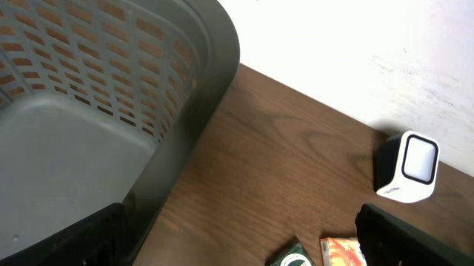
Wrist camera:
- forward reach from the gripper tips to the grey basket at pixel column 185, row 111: 5.8 centimeters
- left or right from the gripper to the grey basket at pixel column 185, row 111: Left
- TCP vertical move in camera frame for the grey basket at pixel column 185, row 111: Up
